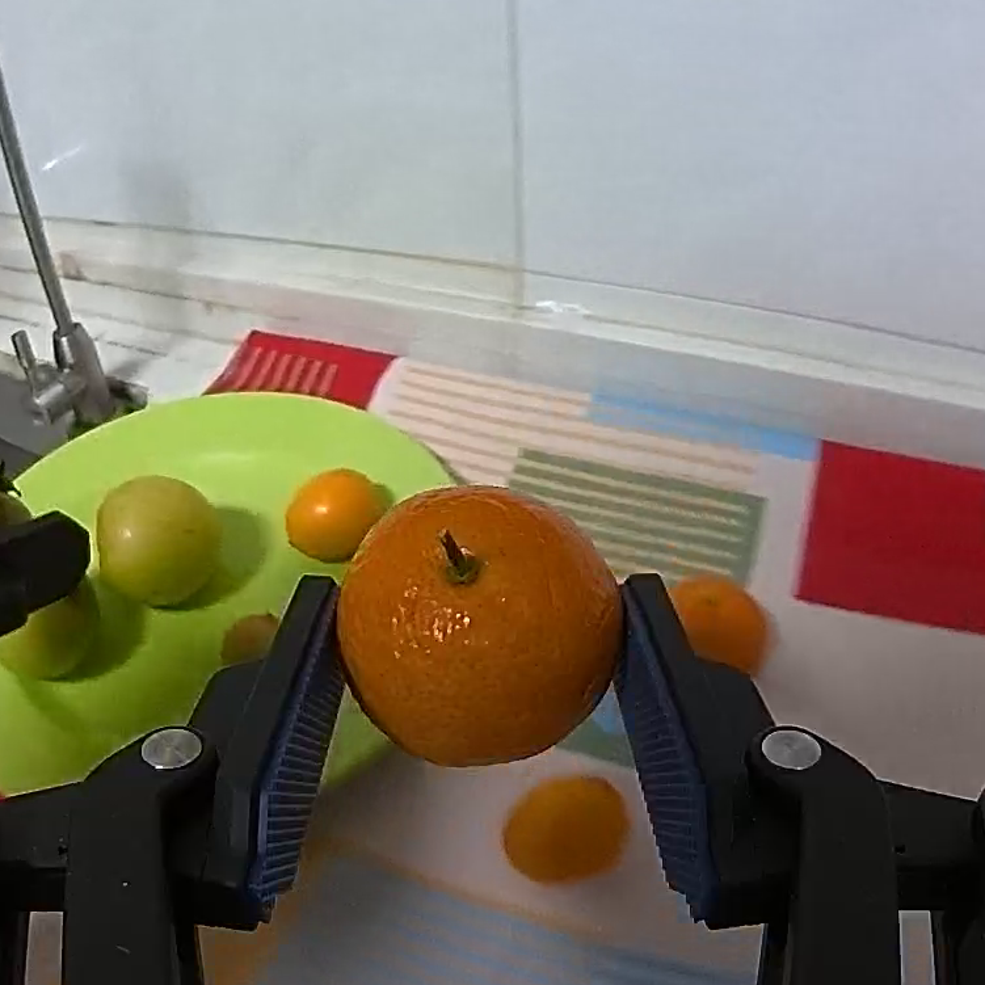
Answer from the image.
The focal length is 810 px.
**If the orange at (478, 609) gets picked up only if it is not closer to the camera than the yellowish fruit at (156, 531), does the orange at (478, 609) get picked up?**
no

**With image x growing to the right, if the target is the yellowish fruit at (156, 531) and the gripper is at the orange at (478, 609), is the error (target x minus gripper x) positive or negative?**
negative

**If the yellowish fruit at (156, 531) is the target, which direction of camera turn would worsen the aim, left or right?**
right

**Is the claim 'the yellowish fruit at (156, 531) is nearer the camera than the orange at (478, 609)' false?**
yes

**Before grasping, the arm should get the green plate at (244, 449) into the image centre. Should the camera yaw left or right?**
left

